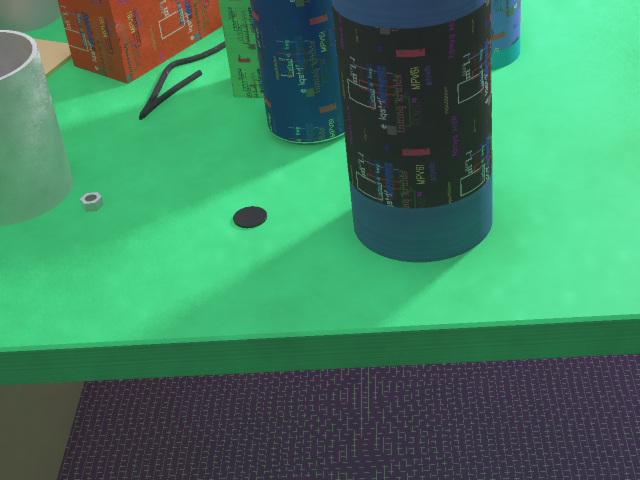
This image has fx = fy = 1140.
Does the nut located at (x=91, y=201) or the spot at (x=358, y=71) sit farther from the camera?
the nut located at (x=91, y=201)

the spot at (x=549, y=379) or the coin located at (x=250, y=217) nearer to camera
the coin located at (x=250, y=217)

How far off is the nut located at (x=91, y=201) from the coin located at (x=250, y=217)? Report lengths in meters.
0.111 metres

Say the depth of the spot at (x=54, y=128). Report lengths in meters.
0.763 metres

